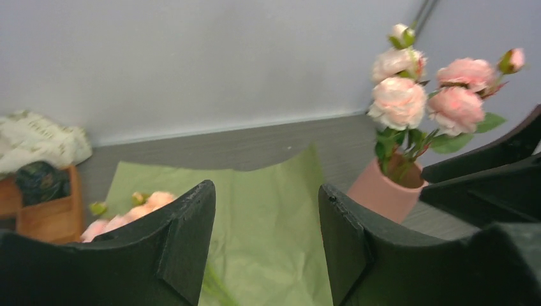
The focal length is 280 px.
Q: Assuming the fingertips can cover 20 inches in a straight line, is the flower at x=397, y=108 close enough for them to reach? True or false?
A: True
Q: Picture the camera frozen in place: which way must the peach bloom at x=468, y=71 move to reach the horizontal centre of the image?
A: Left
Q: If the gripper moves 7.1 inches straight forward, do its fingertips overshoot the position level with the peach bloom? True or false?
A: False
